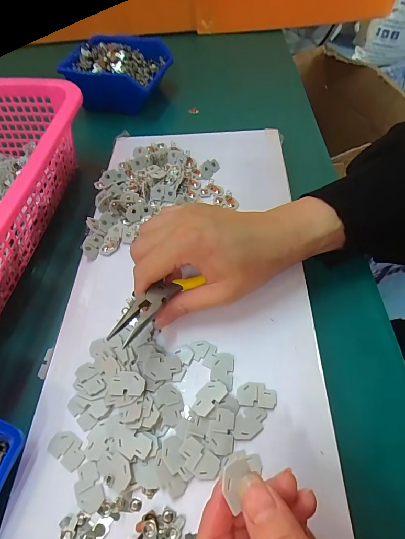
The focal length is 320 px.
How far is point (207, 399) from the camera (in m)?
0.22
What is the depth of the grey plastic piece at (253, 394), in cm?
22.0
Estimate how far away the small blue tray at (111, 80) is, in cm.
48.1
